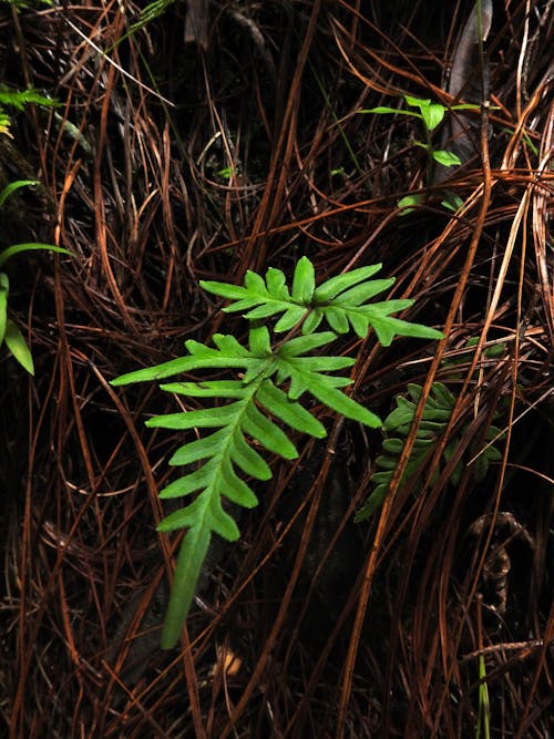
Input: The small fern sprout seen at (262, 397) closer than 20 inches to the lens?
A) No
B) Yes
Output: B)
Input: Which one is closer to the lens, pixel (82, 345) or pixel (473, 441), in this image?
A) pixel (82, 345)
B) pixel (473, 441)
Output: B)
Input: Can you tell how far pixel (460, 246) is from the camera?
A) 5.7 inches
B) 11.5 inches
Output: B)
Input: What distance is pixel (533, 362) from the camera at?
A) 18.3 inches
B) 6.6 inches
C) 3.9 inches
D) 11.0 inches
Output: D)
